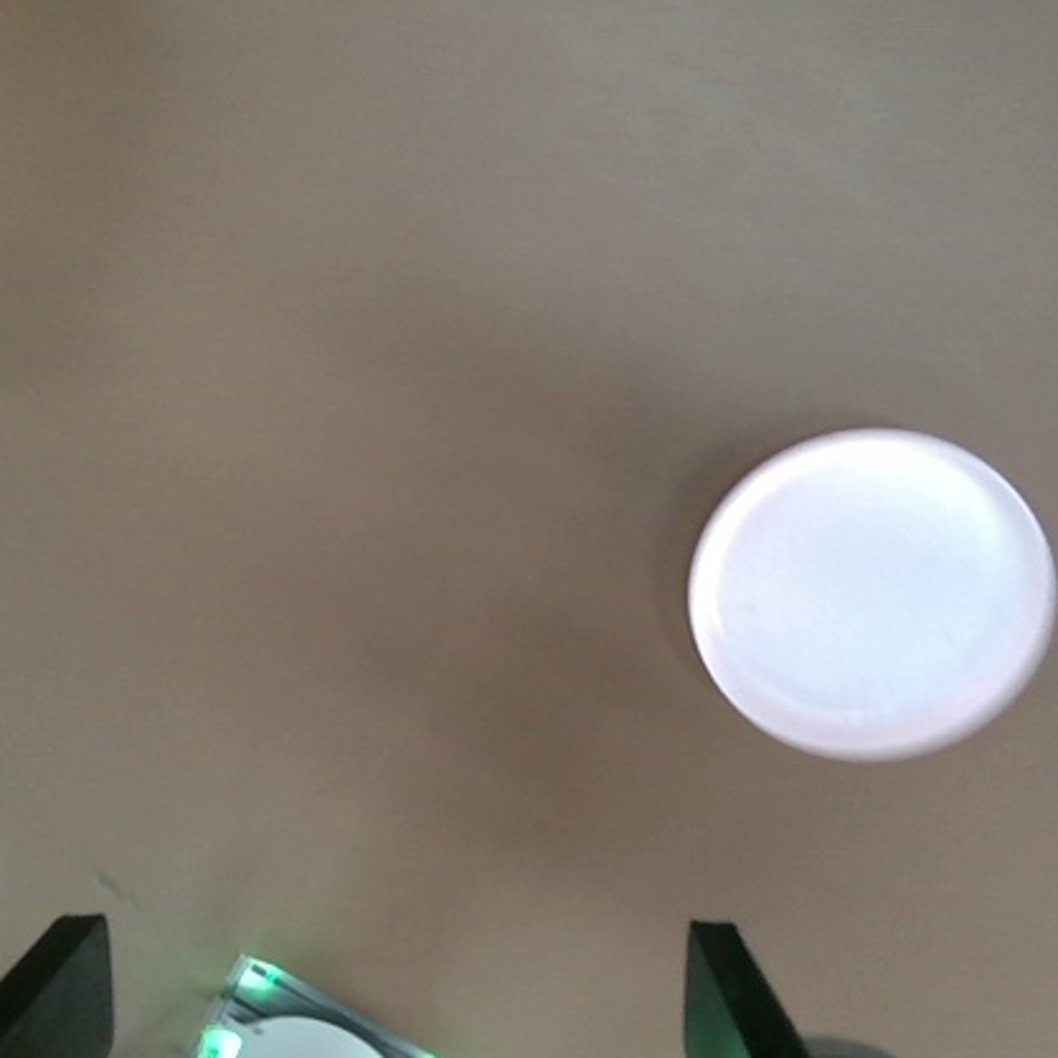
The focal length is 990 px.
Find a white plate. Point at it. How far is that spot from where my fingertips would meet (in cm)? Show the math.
Where the fingertips would meet: at (408, 944), depth: about 16.4 cm
White plate: at (868, 597), depth: about 54.8 cm
Ahead = object depth - fingertip depth = 54.8 - 16.4 = 38.4 cm
Right of the fingertips: about 23.2 cm
Down from the fingertips: about -5.4 cm
Distance = sqrt(ahead^2 + right^2 + down^2) = sqrt(38.4^2 + 23.2^2 + (-5.4)^2) = 45.2 cm
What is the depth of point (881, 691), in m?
0.56
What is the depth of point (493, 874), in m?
0.67
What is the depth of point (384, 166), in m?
0.53
